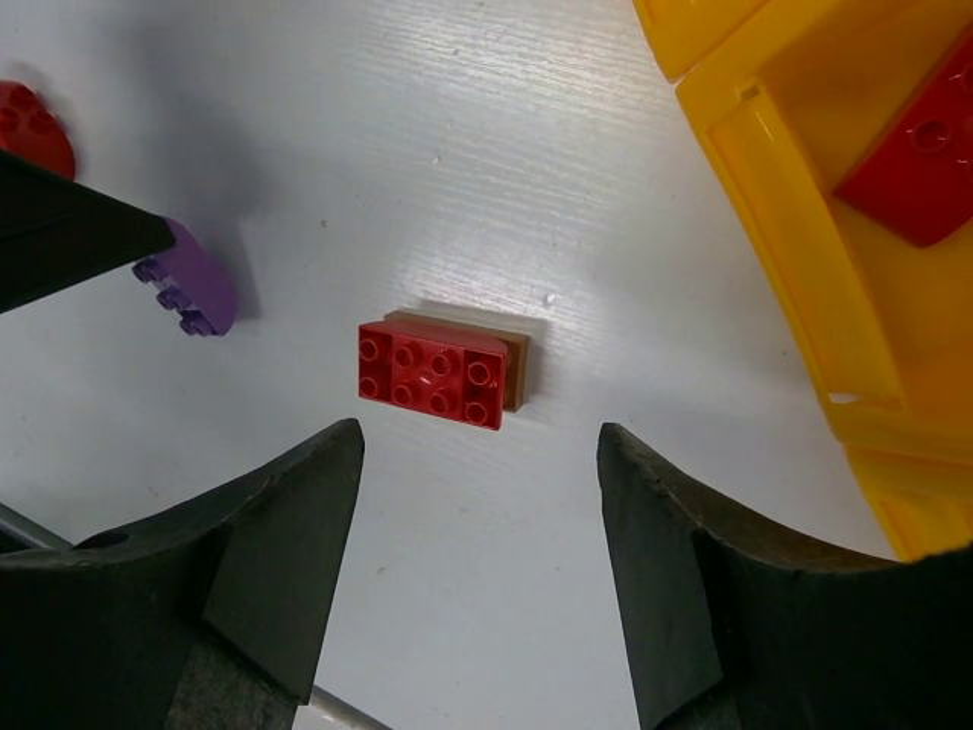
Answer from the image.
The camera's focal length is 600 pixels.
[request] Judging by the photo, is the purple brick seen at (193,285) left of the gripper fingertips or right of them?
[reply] left
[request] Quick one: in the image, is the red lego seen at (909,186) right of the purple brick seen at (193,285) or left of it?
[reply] right
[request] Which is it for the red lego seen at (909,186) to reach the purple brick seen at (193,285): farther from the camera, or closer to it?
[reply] farther
